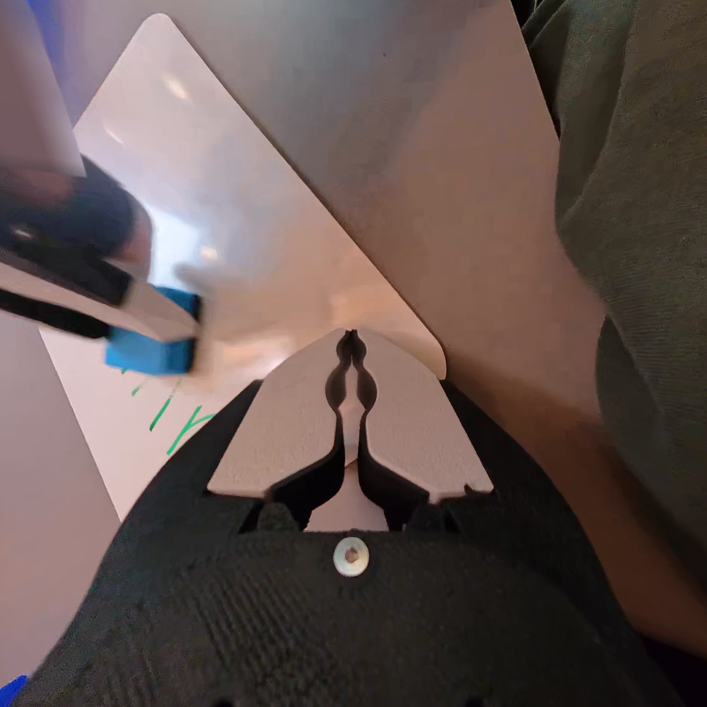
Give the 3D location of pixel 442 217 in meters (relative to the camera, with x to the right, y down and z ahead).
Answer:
(0.042, -0.064, 0.139)

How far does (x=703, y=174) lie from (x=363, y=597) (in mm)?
124

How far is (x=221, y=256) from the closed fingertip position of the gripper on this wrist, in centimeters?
10.1

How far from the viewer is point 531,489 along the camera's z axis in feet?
0.21

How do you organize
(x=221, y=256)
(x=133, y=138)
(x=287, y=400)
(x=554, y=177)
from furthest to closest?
(x=133, y=138) > (x=221, y=256) > (x=554, y=177) > (x=287, y=400)

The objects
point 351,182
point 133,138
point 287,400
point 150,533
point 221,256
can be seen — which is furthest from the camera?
point 133,138

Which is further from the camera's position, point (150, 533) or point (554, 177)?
point (554, 177)

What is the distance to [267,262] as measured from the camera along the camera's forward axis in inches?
6.67

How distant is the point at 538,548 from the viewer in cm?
5.5

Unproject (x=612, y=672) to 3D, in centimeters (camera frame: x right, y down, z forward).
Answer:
(3.4, 4.2, 3.9)

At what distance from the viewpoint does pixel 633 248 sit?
0.295 feet

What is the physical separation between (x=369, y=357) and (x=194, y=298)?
5.08 inches

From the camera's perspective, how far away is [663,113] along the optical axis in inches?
3.17

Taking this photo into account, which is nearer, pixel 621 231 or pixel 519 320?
pixel 621 231

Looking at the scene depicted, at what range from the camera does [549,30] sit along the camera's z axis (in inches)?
5.15

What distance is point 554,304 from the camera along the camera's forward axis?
0.12 m

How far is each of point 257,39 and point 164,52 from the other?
0.08 meters

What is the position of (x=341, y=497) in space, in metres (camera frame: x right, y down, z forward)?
(-0.006, 0.073, 0.150)

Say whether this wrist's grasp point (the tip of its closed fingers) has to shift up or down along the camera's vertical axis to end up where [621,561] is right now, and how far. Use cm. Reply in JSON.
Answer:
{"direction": "down", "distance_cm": 8.7}

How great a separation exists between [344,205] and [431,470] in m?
0.14

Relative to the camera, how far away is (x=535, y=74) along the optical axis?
0.13 metres

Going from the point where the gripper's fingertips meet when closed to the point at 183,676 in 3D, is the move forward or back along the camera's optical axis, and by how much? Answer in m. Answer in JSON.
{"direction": "back", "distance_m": 0.106}

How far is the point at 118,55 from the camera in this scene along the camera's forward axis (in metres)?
0.22

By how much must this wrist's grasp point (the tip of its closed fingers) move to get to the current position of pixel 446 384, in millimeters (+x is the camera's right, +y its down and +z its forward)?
(30, 19, -50)

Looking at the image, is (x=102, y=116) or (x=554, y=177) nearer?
(x=554, y=177)

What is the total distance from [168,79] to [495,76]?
0.687 feet

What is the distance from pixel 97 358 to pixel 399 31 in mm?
273
